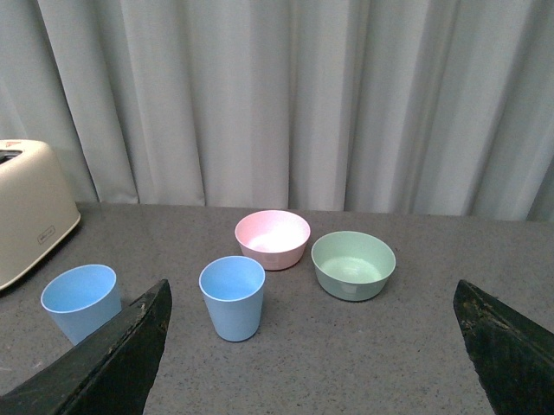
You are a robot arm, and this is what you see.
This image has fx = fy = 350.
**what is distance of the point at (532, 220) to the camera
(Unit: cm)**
69.9 centimetres

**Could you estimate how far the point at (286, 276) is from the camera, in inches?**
20.8 inches

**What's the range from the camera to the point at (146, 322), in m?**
0.082 metres

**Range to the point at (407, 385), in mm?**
373 millimetres

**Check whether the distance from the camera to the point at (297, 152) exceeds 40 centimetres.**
yes

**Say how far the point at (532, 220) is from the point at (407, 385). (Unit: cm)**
53.0 centimetres

